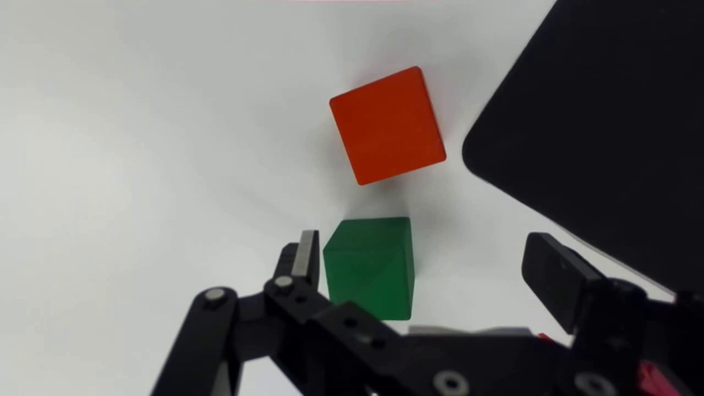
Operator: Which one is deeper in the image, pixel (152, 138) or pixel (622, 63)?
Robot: pixel (152, 138)
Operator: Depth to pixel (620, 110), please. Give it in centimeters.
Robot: around 23.3 centimetres
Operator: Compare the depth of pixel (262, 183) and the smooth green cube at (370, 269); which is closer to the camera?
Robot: the smooth green cube at (370, 269)
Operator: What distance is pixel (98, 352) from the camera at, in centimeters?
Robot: around 39.6 centimetres
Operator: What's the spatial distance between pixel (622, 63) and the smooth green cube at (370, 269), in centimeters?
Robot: around 18.6 centimetres
